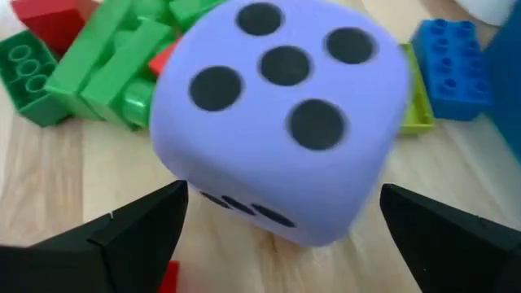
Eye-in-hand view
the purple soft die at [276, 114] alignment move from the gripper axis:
left: 0.6 centimeters; up: 3.8 centimeters
